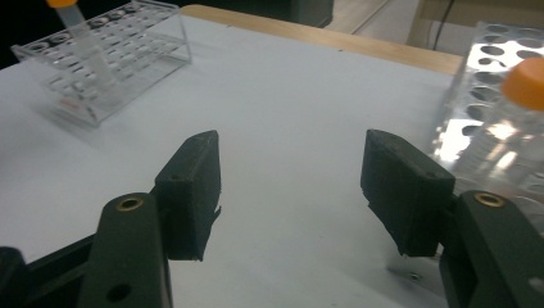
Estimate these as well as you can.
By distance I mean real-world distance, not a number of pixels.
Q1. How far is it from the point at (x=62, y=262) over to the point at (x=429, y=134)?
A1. approximately 287mm

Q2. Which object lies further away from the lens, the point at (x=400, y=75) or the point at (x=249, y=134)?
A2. the point at (x=400, y=75)

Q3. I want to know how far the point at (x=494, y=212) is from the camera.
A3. approximately 65mm

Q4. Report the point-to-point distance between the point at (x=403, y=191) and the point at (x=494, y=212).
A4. approximately 21mm

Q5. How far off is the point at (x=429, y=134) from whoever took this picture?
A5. approximately 266mm

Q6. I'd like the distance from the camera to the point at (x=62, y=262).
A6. approximately 62mm

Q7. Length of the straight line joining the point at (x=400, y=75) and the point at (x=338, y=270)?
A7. approximately 260mm

